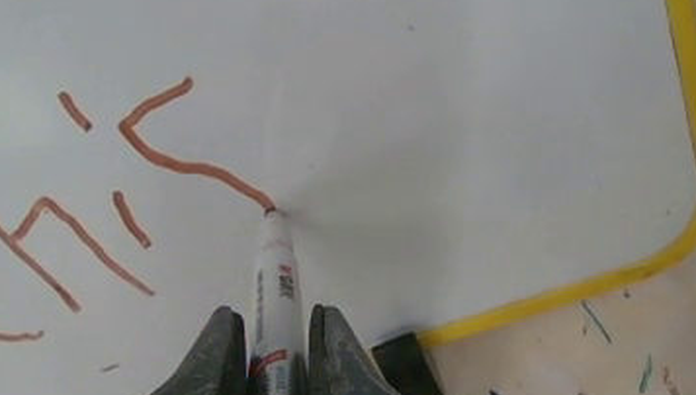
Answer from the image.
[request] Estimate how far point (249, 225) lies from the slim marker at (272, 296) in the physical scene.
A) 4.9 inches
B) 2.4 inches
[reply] B) 2.4 inches
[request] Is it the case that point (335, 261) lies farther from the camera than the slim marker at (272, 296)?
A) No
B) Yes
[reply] B) Yes
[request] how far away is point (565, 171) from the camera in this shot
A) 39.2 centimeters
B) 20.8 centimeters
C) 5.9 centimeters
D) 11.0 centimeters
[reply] B) 20.8 centimeters
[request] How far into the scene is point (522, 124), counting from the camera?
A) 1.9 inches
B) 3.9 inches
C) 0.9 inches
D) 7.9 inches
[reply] D) 7.9 inches
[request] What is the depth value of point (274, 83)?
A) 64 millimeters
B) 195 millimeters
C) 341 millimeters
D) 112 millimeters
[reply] B) 195 millimeters
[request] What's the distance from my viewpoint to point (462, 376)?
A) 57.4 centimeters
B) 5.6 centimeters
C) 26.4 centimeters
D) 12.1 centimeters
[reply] C) 26.4 centimeters
